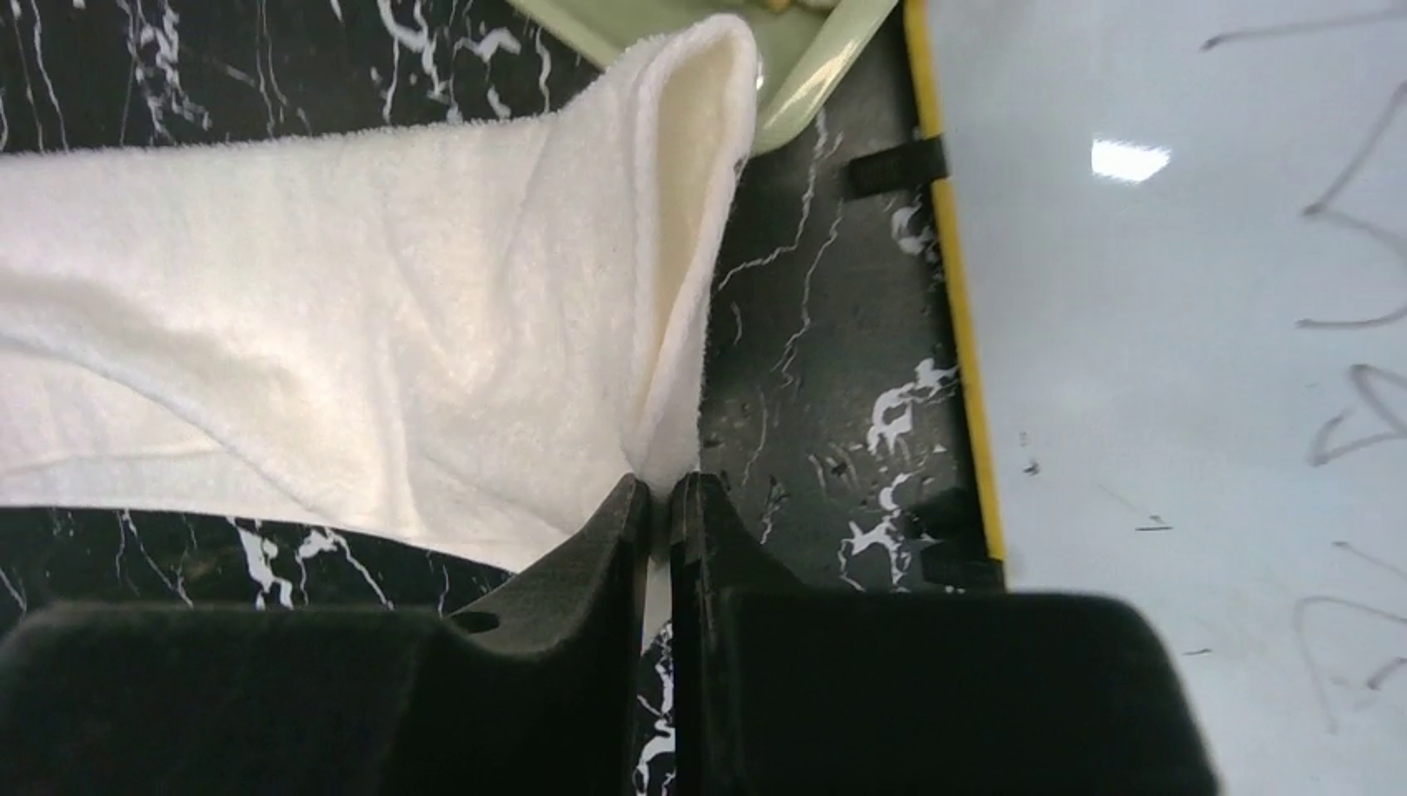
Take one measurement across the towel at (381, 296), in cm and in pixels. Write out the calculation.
Physical size ≈ 16.2 cm
Endpoints: (350, 135), (431, 548)
Size in pixels = √((431 - 350)² + (548 - 135)²) = 421 px
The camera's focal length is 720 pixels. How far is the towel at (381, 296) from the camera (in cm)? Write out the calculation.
Distance from the camera = focal length × physical size / size in pixels = 720 × 16.2 / 421 = 27.7 cm
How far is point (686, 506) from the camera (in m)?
0.125
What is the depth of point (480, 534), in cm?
27.9
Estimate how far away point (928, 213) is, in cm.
25.9
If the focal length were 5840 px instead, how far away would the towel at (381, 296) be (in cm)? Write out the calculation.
Distance from the camera = focal length × physical size / size in pixels = 5840 × 16.2 / 421 = 224.7 cm
